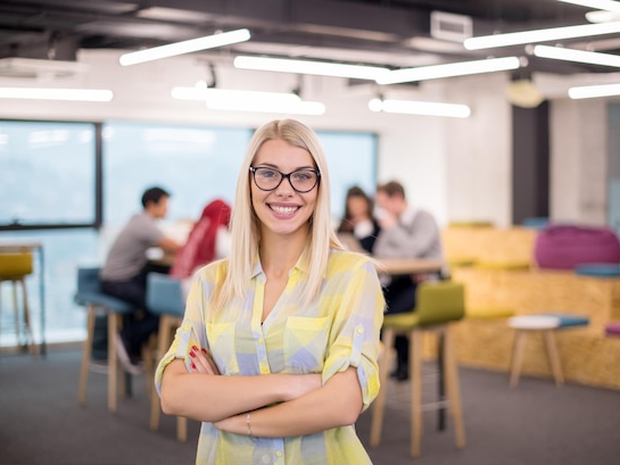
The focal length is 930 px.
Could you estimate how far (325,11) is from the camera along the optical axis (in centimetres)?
841

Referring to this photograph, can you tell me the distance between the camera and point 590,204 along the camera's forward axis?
11.6 meters

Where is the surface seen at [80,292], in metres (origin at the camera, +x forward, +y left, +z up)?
(6.83, 1.68, -0.44)

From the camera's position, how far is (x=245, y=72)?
1062 cm

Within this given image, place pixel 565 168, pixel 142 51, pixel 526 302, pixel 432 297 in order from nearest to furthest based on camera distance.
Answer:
pixel 432 297 < pixel 142 51 < pixel 526 302 < pixel 565 168

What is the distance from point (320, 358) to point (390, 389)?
17.0ft

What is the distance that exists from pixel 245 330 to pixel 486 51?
8.17 meters

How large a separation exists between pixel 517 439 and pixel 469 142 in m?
6.93

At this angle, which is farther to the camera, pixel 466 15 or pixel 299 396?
pixel 466 15

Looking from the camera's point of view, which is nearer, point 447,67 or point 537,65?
point 447,67

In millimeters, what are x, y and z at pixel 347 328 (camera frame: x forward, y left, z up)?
(1786, -72, -184)

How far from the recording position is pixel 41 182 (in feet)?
30.8

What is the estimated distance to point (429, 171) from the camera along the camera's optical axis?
11953 mm

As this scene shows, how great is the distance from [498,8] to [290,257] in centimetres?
907

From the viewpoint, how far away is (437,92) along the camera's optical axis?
12130 mm

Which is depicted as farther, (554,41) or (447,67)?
(554,41)

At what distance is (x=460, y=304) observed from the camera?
5369mm

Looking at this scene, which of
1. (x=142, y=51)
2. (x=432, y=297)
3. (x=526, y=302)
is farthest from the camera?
(x=526, y=302)

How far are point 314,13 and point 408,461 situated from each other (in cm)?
457

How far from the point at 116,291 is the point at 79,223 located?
3143 millimetres

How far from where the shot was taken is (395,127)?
12038 millimetres

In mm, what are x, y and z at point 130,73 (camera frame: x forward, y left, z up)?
(9579, 1850, 1640)

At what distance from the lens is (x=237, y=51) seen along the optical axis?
9.74m
